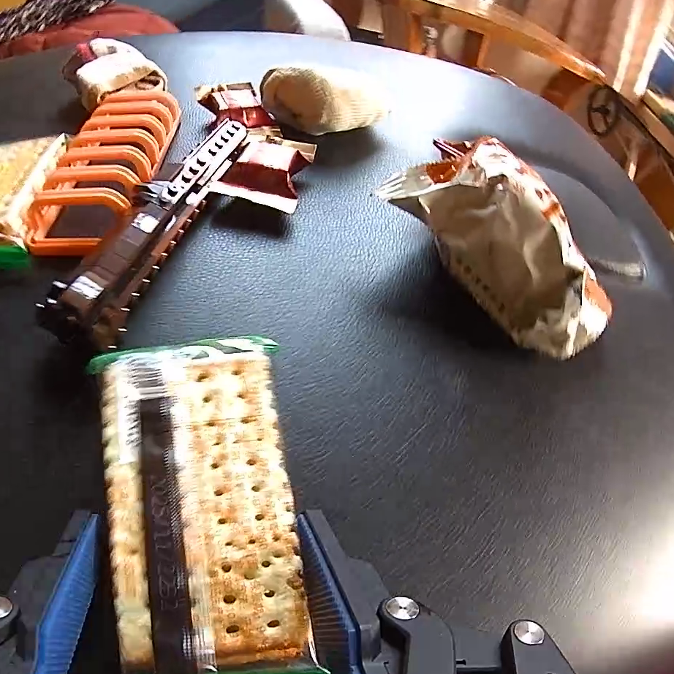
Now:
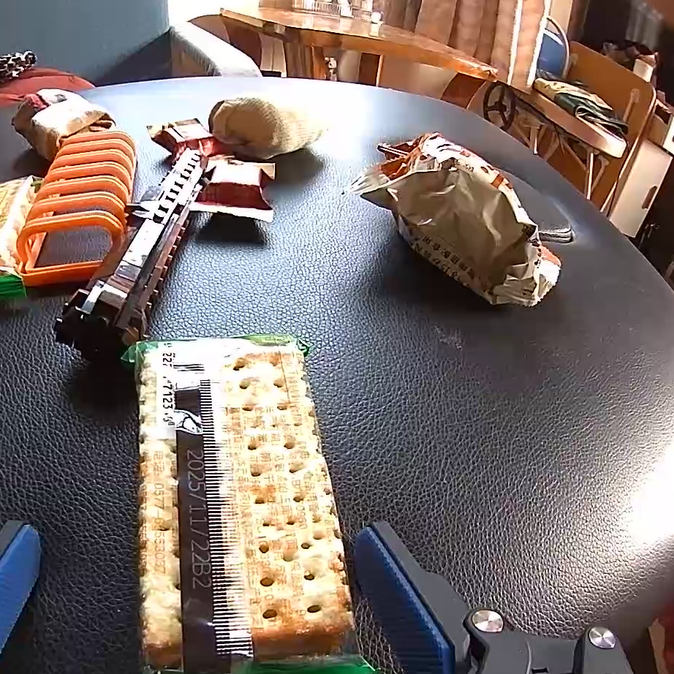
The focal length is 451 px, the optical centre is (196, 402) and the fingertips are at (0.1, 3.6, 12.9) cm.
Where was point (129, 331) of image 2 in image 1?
[97, 330]
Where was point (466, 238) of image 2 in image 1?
[499, 270]
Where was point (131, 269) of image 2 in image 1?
[117, 260]
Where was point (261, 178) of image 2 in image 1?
[294, 162]
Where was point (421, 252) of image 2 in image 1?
[451, 272]
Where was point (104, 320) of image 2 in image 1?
[69, 319]
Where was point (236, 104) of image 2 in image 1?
[287, 74]
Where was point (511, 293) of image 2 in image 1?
[539, 341]
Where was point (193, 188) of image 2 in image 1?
[219, 166]
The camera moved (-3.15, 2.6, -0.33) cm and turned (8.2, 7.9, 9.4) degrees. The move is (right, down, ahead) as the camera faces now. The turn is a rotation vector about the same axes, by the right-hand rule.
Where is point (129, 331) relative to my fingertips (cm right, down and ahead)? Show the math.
Match in image 1: (97, 330)
Lens distortion: small
With the camera's turn undone = (97, 330) rotated by (-8.2, -7.9, -9.4) degrees = (25, 416)
Disparity in x = 25 - 129 = -104 px
Pixels from centre = 25 - 196 = -171 px
Depth = (focal length * move right - pixels from centre * move ahead) / disparity = (451 * (-3.15) - (-171) * (-0.33)) / (-104) = (-1420.65 - 56.43) / (-104) = -1477.08 / (-104) = 14.2 cm
Right of the camera = (x - centre x) * depth / focal length = (129 - 196) * 14.2 / 451 = -2.1 cm
Down from the camera = (y - centre y) * depth / focal length = (331 - 402) * 14.2 / 451 = -2.2 cm
Offset = (right, down, depth) - fingertips = (-2.1, -2.2, 14.2) - (0.1, 3.6, 12.9) = (-2.2, -5.8, 1.3) cm
Would closing now pinch that exact spot? no
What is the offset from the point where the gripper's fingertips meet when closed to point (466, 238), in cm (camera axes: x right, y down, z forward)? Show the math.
Match in image 1: (499, 270)
Lens distortion: too large to triangulate
Depth by eye ≈ 16.5 cm
Right of the camera ≈ 12.1 cm
Down from the camera ≈ -7.3 cm
Offset = (right, down, depth) - fingertips = (12.1, -7.3, 16.5) - (0.1, 3.6, 12.9) = (12.0, -10.9, 3.6) cm
Would closing now pinch that exact spot? no
